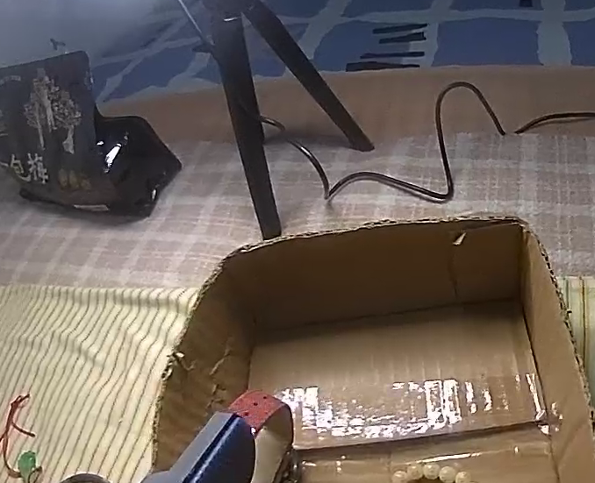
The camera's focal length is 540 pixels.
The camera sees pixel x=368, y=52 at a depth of 577 millimetres.
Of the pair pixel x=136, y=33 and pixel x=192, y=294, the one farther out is pixel x=136, y=33.
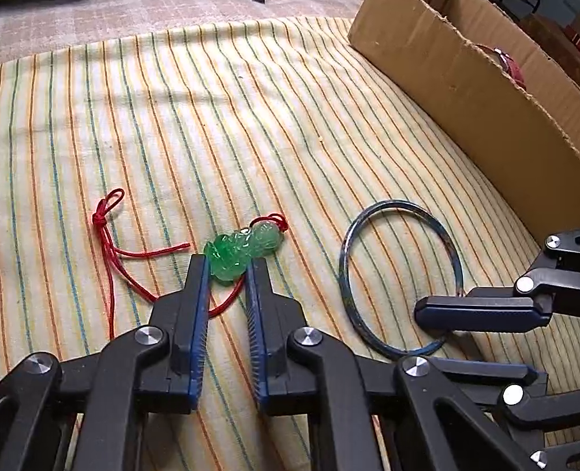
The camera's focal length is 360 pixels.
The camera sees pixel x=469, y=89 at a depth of 175 millimetres.
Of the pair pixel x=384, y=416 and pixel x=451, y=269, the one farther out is pixel x=451, y=269.
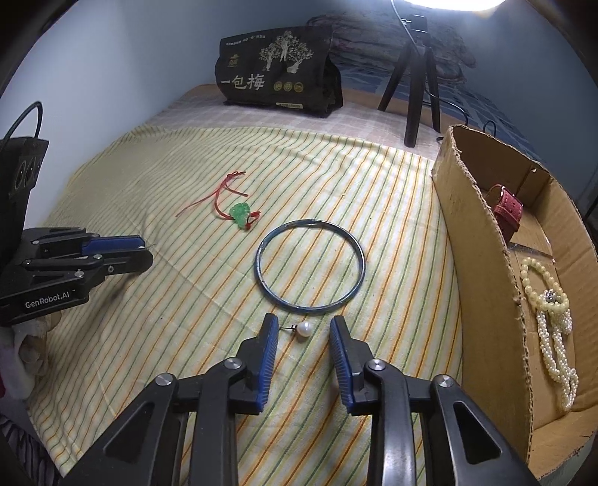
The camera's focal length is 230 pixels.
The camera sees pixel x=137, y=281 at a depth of 148 millimetres.
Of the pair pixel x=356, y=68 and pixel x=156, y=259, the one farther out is pixel x=356, y=68.
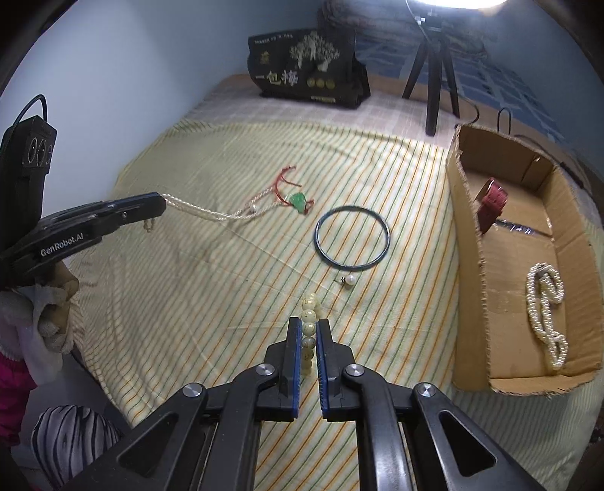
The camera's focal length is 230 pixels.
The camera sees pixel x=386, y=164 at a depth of 257 millimetres.
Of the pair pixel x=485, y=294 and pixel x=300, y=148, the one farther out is pixel x=300, y=148.
